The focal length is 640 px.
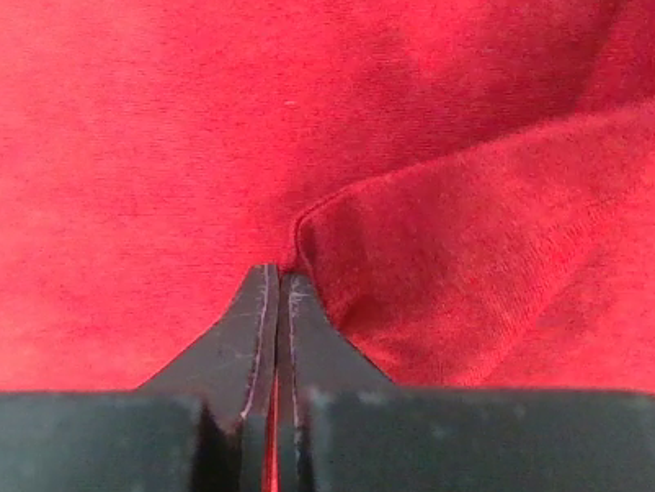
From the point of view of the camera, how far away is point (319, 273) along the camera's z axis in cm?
15.2

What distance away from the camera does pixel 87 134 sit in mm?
164

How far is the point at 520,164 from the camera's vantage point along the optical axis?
0.436ft

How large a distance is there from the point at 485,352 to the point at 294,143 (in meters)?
0.064

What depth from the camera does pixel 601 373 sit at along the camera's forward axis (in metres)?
0.146

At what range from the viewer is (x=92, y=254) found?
0.173 metres

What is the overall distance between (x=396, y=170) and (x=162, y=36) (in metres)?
0.065

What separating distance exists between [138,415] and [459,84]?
118mm

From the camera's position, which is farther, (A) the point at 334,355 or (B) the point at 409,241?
(B) the point at 409,241

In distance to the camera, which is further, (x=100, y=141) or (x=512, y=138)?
(x=100, y=141)

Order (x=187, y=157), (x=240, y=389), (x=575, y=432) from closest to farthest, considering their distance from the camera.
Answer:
(x=575, y=432), (x=240, y=389), (x=187, y=157)

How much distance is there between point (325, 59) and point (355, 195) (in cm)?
3.1

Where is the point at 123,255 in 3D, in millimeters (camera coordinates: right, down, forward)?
(-55, 3, 170)

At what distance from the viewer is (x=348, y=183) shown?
14.9 cm

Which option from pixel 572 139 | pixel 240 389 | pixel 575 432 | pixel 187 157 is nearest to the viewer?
pixel 575 432

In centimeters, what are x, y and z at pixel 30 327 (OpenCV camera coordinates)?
(-8.8, 2.4, 18.6)

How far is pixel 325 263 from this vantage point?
15.1 centimetres

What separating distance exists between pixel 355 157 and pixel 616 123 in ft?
0.178

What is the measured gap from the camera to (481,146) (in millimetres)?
135

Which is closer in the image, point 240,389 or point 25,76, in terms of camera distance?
point 240,389

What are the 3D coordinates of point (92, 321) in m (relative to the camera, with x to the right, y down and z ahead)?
(-0.067, 0.021, 0.178)

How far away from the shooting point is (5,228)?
0.179 m

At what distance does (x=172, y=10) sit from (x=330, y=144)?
0.050 meters
